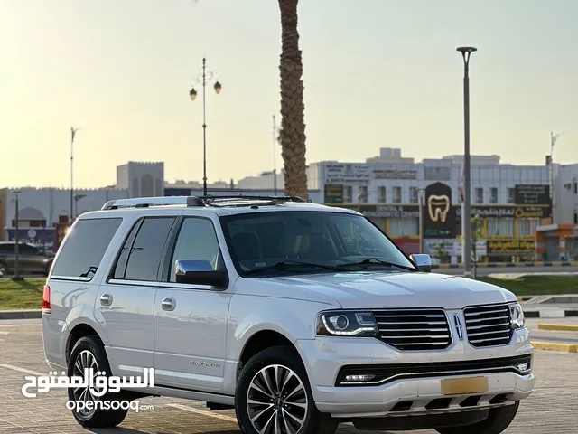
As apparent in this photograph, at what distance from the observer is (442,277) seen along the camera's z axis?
875 centimetres

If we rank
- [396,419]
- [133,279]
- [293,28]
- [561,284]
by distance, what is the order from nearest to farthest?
[396,419], [133,279], [293,28], [561,284]

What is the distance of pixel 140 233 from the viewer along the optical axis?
33.2 feet

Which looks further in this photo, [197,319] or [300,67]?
[300,67]

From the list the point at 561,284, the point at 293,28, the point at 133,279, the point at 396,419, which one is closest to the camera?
the point at 396,419

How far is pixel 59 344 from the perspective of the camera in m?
10.7

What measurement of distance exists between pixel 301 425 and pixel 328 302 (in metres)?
0.86

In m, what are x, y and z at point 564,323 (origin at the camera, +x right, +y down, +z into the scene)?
(6.28, 2.42, 26.69)

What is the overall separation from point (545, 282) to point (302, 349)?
4048 centimetres

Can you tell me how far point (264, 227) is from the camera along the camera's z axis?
9.28m

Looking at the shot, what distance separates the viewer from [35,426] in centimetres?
1008

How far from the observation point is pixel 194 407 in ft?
37.9

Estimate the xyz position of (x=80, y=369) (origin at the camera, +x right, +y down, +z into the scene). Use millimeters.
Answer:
(-1841, 1346, 10367)

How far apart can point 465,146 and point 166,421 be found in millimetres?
27188

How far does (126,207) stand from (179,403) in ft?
7.49

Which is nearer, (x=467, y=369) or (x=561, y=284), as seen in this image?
(x=467, y=369)

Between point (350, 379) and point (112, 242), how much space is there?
3.38 m

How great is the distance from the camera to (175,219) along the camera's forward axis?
9750 millimetres

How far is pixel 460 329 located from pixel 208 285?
6.67ft

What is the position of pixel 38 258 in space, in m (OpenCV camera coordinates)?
(-12.05, 1.98, 56.38)

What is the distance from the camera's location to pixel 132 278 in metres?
9.92

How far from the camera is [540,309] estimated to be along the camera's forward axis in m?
31.6
